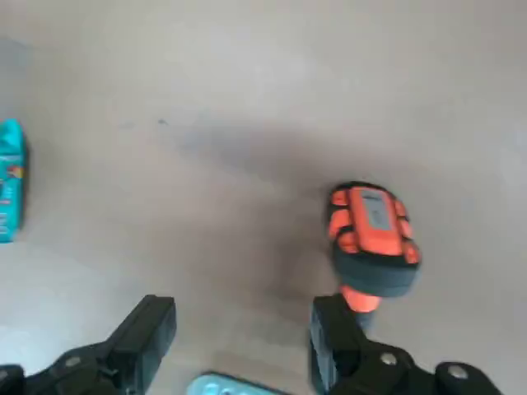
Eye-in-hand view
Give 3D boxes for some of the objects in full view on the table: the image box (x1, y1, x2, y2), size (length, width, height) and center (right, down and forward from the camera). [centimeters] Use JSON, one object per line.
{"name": "orange and black screwdriver", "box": [326, 182, 421, 328], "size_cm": [10.1, 6.7, 9.4], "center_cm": [8.1, 4.1, 27.7]}

